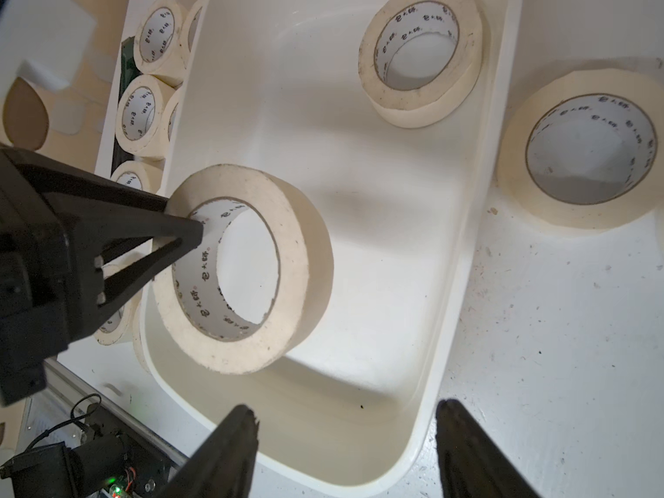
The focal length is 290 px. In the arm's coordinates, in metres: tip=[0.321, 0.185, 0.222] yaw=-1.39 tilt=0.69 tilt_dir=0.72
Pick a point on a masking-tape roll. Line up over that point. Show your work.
Masking-tape roll: pixel (234, 345)
Going straight down, the gripper lands at: (428, 339)
Error right in the picture ≈ -0.098 m
Error up in the picture ≈ 0.010 m (measured parallel to the ground, though from here the point appears below the landing spot)
Picture right, in the arm's axes = (cos(yaw), sin(yaw)) = (cos(-1.39), sin(-1.39)) = (0.180, -0.984)
Picture up, in the arm's axes = (-sin(yaw), cos(yaw)) = (0.984, 0.180)
Move = error right * picture right + error up * picture up = -0.098 * (0.180, -0.984) + 0.010 * (0.984, 0.180) = (-0.008, 0.098) m
Target = tip + move = (0.321, 0.185) + (-0.008, 0.098) = (0.313, 0.283) m
Distance to move = sqrt((-0.008)^2 + 0.098^2) = 0.098 m
Lined up before moving (within 0.02 m)? 0.098 >= 0.02, so no
